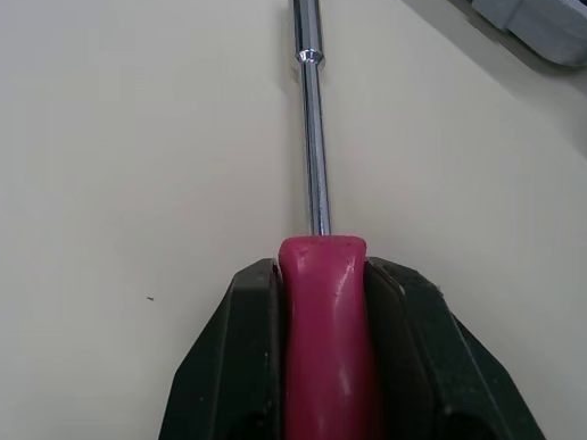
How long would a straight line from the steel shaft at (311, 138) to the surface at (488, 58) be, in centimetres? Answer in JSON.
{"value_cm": 6.3}

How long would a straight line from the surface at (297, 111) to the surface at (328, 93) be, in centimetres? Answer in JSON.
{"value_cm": 1.0}

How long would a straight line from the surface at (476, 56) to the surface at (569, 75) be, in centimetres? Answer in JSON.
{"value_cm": 2.8}

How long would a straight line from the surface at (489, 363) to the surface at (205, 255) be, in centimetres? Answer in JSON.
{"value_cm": 6.3}

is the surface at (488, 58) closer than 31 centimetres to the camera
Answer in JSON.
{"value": true}

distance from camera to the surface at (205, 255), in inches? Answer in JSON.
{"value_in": 4.0}

